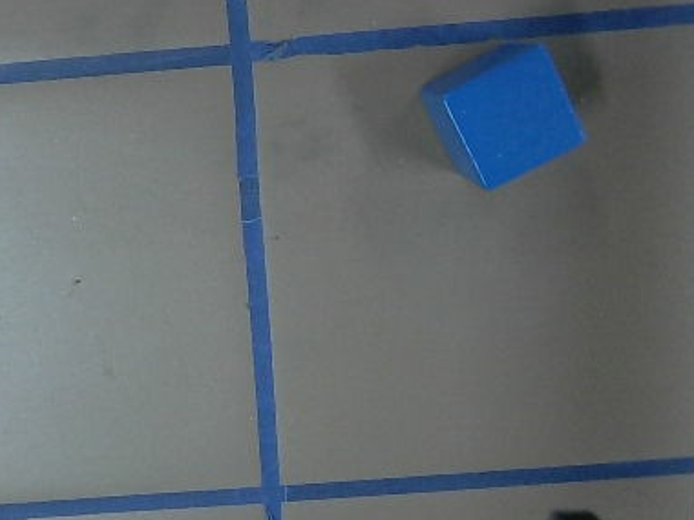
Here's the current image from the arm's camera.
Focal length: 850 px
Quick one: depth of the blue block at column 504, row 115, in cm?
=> 36.9 cm
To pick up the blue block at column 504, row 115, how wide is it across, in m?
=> 0.059 m
